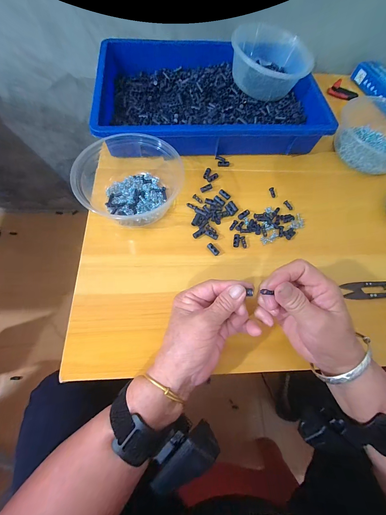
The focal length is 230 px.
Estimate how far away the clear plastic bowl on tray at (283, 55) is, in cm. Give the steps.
Endpoints: (232, 62), (313, 62)
Physical span ~ 14.9 cm
Span in pixels = 313 - 232 = 81 px
Depth = focal length * physical span / span in pixels = 230 * 14.9 / 81 = 42.3 cm
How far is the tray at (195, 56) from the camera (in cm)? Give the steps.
Endpoints: (90, 110), (336, 118)
Physical span ~ 43.0 cm
Span in pixels = sqrt((336 - 90)**2 + (118 - 110)**2) = 246 px
Depth = focal length * physical span / span in pixels = 230 * 43.0 / 246 = 40.2 cm
